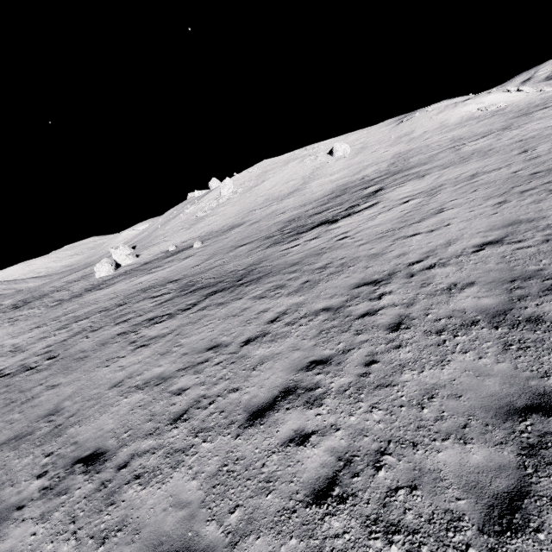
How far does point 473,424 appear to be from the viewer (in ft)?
13.8

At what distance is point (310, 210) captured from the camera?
27.4 metres

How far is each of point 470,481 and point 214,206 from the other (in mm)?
55146

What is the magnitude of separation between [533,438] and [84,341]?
59.7 ft

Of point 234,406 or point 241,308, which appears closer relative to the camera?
point 234,406

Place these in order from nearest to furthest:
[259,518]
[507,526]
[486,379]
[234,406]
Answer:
[507,526], [259,518], [486,379], [234,406]

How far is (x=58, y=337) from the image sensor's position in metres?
18.2

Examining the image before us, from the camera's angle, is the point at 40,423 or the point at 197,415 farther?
the point at 40,423

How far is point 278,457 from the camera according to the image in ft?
16.0

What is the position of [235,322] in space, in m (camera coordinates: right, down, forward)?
(-1.54, 1.77, 10.59)

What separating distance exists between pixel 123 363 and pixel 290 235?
13756 millimetres

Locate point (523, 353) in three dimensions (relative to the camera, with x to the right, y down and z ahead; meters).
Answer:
(4.51, 1.40, 5.02)

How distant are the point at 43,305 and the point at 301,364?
129 feet

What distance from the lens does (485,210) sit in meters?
11.8

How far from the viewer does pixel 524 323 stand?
562cm

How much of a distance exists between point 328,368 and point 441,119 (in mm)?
55221

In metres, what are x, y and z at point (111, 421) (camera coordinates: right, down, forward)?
(-4.56, 4.03, 7.65)

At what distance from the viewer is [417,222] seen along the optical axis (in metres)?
13.5

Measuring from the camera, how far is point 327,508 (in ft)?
12.7

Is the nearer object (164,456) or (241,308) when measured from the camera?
(164,456)

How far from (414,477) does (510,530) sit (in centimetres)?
103

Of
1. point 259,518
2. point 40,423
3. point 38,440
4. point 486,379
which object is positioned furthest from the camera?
point 40,423

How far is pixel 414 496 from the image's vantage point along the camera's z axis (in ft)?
12.0
